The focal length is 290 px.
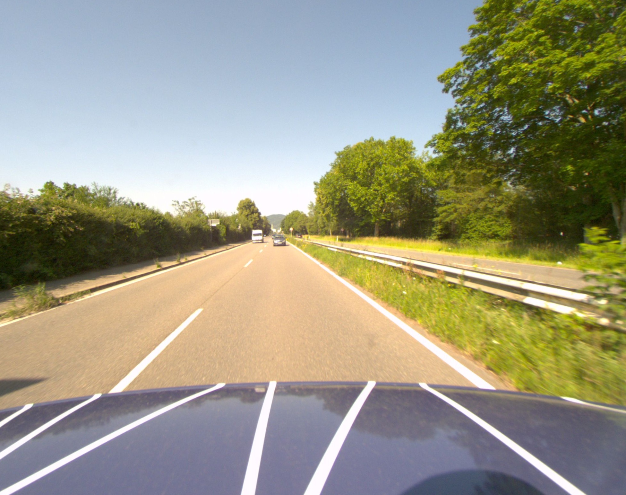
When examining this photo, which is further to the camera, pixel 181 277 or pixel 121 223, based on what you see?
pixel 121 223

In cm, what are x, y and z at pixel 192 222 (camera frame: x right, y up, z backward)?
(-1194, 245, -2729)

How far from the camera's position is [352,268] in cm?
985

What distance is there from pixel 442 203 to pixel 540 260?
1291 inches

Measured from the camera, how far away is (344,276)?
1012 cm

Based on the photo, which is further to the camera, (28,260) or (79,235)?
(79,235)

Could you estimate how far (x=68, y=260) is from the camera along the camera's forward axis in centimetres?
999

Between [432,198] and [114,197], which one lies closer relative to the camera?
[114,197]

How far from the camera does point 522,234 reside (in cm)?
3747

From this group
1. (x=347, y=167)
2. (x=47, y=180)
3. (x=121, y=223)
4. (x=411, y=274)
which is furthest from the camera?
(x=47, y=180)

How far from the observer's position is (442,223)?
45560 millimetres

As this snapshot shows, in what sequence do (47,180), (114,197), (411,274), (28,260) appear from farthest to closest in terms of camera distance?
(47,180) → (114,197) → (28,260) → (411,274)

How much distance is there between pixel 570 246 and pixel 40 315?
37.1 metres

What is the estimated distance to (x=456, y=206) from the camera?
4150 cm

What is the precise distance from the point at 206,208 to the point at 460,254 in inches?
1135

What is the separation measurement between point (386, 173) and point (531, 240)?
725 inches

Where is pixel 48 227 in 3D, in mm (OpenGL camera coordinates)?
(-9100, 658, -8818)

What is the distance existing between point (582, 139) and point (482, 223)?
73.0ft

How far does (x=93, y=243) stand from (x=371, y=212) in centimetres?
4317

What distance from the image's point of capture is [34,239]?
873 cm

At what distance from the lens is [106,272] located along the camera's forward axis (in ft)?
39.3

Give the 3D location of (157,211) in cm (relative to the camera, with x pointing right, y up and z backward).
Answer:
(-1117, 257, -1942)

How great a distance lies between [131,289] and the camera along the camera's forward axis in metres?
9.27
